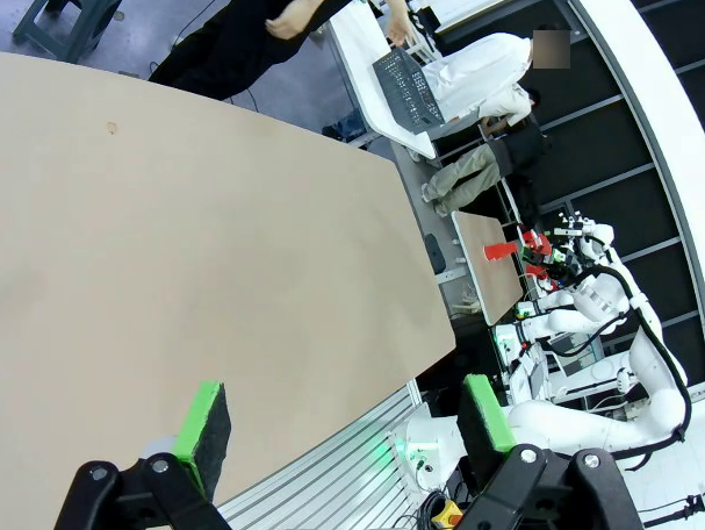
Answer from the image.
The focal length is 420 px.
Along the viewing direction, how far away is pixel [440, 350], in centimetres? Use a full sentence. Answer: Looking through the camera, pixel [440, 350] is about 109.8cm away.
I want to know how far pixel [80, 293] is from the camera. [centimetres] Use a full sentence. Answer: Pixel [80, 293] is at a depth of 38.1cm.
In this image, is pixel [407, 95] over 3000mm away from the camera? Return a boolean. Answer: False
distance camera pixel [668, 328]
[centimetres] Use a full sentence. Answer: From where the picture was taken, pixel [668, 328] is about 383.5cm away.
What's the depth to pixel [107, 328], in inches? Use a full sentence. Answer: Pixel [107, 328] has a depth from the camera of 15.6in.
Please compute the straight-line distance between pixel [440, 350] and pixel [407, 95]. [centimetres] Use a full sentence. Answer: The distance from pixel [440, 350] to pixel [407, 95] is 90.0cm.
